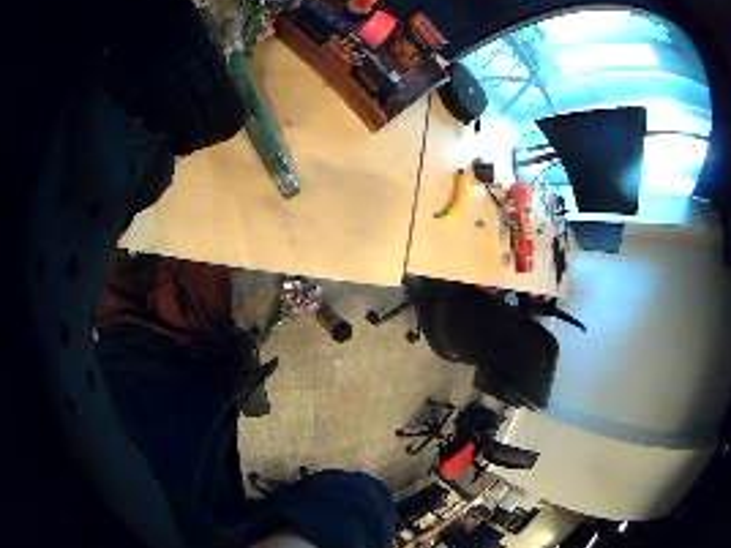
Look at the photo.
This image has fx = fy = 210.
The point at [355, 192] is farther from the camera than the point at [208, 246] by 0.097 m.
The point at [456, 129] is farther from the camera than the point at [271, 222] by 0.152 m.
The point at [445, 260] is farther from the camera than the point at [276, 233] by 0.174 m.
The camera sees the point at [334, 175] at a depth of 0.340 m.
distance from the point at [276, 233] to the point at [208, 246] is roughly 0.104 m
